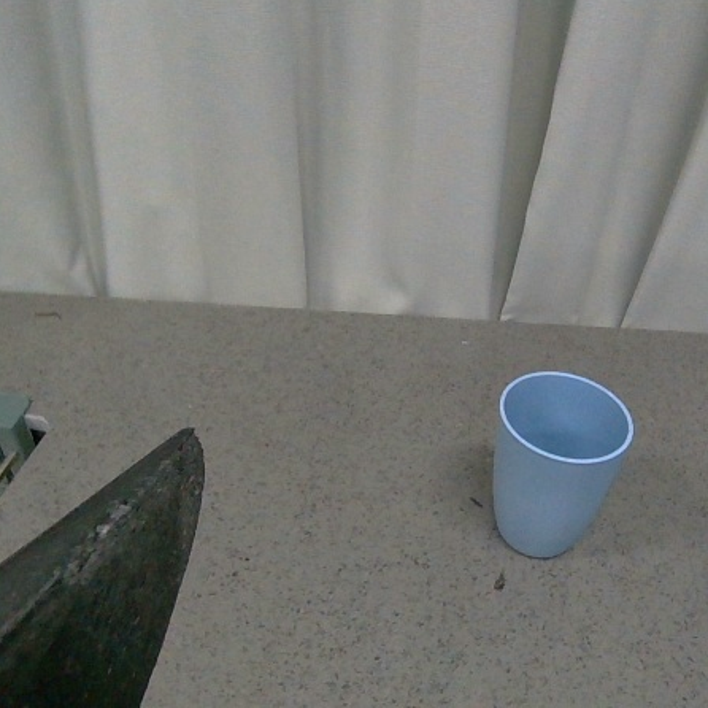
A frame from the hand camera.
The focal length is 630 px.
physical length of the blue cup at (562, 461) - 116 mm
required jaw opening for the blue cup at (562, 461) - 70 mm
